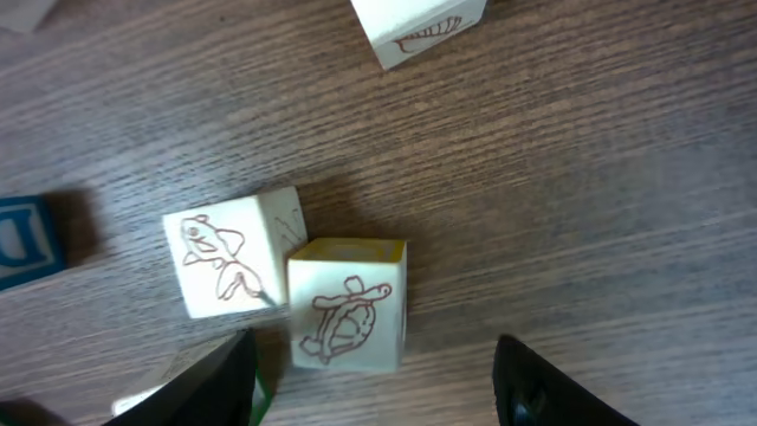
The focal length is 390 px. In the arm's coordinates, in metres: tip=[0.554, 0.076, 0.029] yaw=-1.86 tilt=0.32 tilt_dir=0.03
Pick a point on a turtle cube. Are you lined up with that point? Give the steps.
Turtle cube: pixel (348, 271)
Going straight down, the gripper lands at: (376, 343)
Offset right in the picture ≈ -0.007 m
Offset up in the picture ≈ 0.020 m
Picture right, in the arm's axes = (cos(yaw), sin(yaw)) = (cos(-1.86), sin(-1.86)) = (-0.285, -0.958)
Picture up, in the arm's axes = (-sin(yaw), cos(yaw)) = (0.958, -0.285)
Move = offset right × picture right + offset up × picture up = -0.007 × (-0.285, -0.958) + 0.020 × (0.958, -0.285) = (0.021, 0.001) m
New position = tip + move = (0.554, 0.076) + (0.021, 0.001) = (0.575, 0.077) m
Length of the move = √(0.021² + 0.001²) = 0.021 m
Lined up (within 0.02 m)? 0.021 ≥ 0.02, so no
